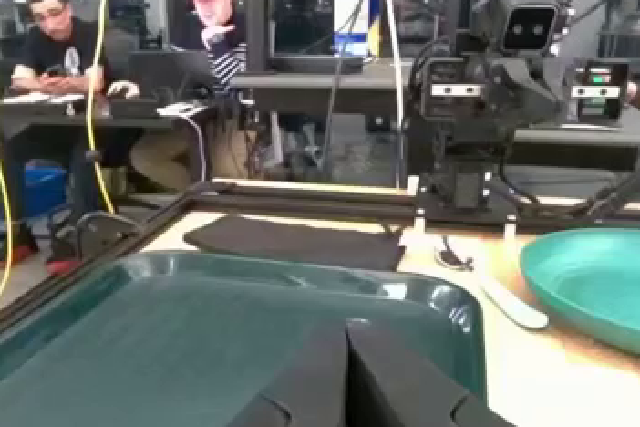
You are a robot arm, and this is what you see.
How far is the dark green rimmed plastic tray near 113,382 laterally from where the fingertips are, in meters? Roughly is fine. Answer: Just about 0.13 m to the left.
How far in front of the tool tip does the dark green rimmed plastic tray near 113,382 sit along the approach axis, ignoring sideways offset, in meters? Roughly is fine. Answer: Estimated 0.28 m.
